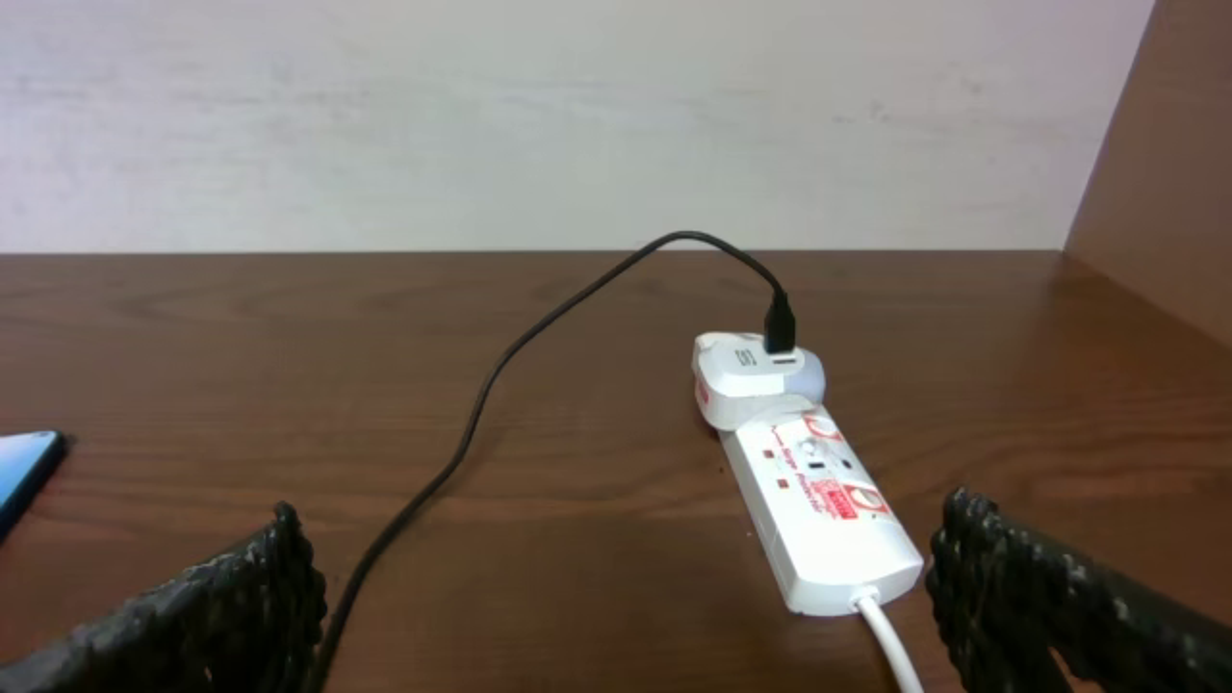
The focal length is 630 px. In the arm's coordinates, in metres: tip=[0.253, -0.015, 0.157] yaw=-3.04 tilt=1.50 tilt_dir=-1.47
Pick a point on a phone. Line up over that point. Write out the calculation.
Phone: pixel (31, 451)
Spot straight below the gripper: below the image
Gap right in the image ≈ -0.313 m
Gap up in the image ≈ 0.199 m
Image right, in the arm's axes = (cos(yaw), sin(yaw)) = (cos(-3.04), sin(-3.04)) = (-0.995, -0.101)
Image up, in the arm's axes = (-sin(yaw), cos(yaw)) = (0.101, -0.995)
Move = gap right * image right + gap up * image up = -0.313 * (-0.995, -0.101) + 0.199 * (0.101, -0.995) = (0.332, -0.166) m
New position = tip + move = (0.253, -0.015) + (0.332, -0.166) = (0.585, -0.181) m
Length of the move = sqrt(0.332^2 + (-0.166)^2) = 0.371 m
Lined up already (within 0.02 m)? 0.371 >= 0.02, so no
